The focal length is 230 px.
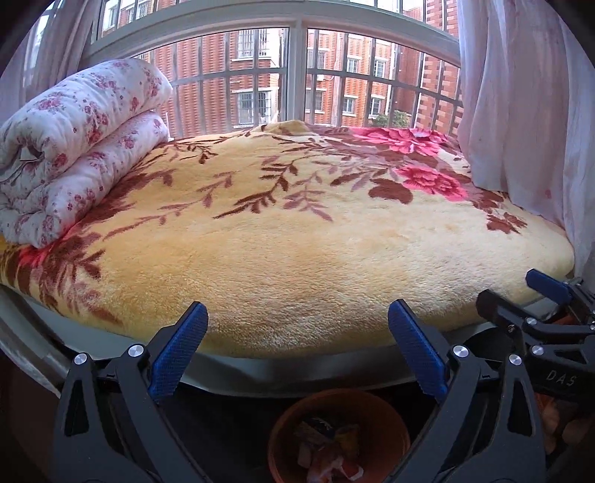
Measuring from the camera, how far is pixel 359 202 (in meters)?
0.381

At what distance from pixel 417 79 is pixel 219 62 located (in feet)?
2.601

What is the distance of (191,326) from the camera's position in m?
0.096

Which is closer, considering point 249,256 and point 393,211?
point 249,256

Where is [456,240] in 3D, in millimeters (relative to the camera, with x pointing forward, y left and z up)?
(272, -225, 2)

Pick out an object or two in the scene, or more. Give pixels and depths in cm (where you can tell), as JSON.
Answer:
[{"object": "barred window", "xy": [298, 82]}, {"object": "orange-brown round bin", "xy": [379, 405], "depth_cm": 30.3}, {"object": "pale curtain", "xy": [527, 112]}, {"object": "rolled floral quilt", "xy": [74, 149]}]

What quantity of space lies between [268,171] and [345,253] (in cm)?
27.2

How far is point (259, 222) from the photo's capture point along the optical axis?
0.958ft

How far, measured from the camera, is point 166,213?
0.998 ft

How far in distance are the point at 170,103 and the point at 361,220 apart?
904 millimetres

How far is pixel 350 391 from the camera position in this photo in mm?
321

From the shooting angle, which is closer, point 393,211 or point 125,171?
point 393,211

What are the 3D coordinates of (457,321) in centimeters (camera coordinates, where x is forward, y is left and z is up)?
(20.1, -17.8, -9.1)

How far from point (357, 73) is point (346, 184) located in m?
0.616

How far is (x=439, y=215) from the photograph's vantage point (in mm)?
347

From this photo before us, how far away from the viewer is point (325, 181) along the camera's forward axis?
0.422 meters

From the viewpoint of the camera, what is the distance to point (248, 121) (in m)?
0.798
